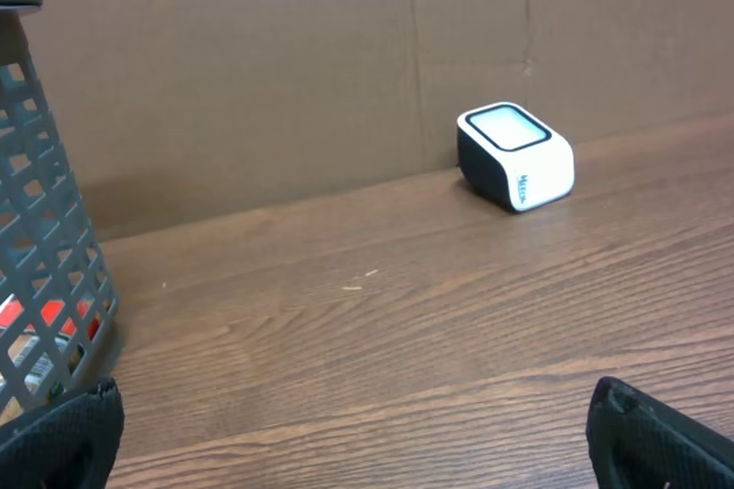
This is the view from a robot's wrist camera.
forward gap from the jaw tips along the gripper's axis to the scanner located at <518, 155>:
0.40 meters
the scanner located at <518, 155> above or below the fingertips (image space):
above
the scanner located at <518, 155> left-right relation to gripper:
right
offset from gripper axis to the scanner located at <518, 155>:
right: 0.18 meters; down: 0.05 meters
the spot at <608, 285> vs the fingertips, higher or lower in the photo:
higher
